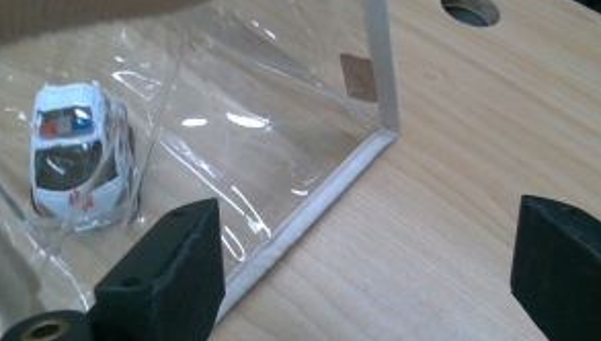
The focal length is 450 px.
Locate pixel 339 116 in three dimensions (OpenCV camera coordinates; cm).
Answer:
(2.4, -3.3, 27.0)

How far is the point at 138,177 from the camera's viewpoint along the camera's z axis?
9.18 inches

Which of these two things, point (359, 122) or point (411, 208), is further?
point (359, 122)

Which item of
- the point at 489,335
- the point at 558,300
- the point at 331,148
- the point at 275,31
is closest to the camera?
the point at 558,300

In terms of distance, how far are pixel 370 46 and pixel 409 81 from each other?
92 millimetres

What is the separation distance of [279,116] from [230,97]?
1.24 inches

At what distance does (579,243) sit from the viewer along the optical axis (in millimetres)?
74

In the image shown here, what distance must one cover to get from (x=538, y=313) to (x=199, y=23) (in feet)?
0.909

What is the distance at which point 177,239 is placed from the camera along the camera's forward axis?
3.24 inches

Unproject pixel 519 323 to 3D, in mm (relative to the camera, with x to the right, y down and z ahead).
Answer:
(107, 74, 205)

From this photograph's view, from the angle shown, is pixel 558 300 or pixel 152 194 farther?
pixel 152 194

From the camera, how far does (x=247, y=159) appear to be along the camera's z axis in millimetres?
246

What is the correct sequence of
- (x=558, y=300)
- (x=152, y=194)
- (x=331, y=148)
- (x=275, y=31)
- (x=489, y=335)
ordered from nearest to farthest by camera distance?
(x=558, y=300) < (x=489, y=335) < (x=152, y=194) < (x=331, y=148) < (x=275, y=31)

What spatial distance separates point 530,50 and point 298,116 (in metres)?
0.194

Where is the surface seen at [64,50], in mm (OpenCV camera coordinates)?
(-140, -71, 279)

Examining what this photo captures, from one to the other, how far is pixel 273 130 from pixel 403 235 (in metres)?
0.094

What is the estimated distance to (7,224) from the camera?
0.697ft

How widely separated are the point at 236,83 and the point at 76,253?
13.1cm

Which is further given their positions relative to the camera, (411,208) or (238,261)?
(411,208)

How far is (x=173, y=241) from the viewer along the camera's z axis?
0.266ft

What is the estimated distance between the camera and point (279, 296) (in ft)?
0.668

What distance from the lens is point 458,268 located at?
220mm

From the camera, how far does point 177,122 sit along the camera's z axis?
0.257m
